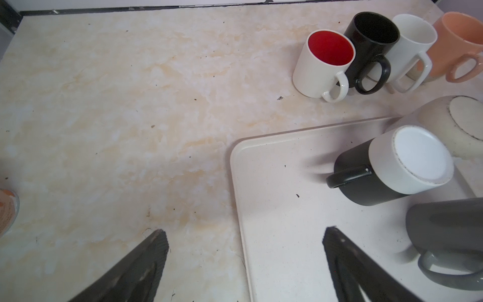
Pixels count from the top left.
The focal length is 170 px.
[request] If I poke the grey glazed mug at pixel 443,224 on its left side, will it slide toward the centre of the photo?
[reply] no
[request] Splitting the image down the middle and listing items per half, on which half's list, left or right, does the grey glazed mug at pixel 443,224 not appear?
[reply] left
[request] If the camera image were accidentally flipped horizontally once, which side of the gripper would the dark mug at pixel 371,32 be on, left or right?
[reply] left
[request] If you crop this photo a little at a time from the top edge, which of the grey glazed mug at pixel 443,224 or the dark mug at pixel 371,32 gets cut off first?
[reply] the dark mug
